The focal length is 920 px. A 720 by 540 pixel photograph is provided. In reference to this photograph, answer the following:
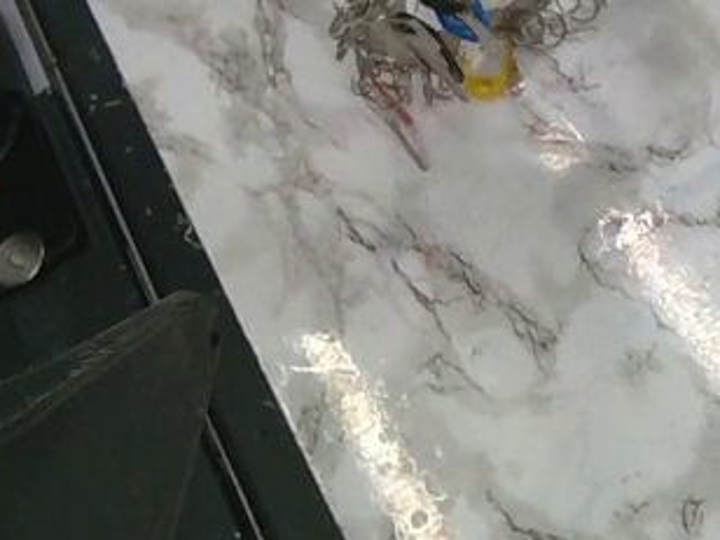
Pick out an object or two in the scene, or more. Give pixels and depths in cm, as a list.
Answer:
- keys (487, 80): 42.7 cm

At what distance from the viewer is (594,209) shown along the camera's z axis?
39.3 cm

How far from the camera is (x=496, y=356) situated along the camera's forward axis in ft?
1.280

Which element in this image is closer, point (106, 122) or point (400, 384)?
point (400, 384)

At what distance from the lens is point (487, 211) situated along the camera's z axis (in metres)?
0.413

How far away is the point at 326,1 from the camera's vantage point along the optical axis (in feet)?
1.612

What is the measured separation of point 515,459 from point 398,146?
160 millimetres

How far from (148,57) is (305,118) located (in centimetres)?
11.3

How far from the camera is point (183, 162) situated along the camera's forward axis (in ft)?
1.610

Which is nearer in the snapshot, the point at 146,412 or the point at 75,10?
the point at 146,412

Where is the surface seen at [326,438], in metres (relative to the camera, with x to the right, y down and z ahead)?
(-0.013, 0.072, 0.409)

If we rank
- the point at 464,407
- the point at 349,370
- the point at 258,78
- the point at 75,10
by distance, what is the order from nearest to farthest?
the point at 464,407
the point at 349,370
the point at 258,78
the point at 75,10

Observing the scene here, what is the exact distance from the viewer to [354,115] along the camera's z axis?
1.507 feet

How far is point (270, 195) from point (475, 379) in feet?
0.472

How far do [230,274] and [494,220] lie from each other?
132 millimetres

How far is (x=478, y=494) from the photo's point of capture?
1.230 ft

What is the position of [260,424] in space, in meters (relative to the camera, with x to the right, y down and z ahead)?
(-0.042, 0.067, 0.424)

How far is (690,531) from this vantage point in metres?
0.338
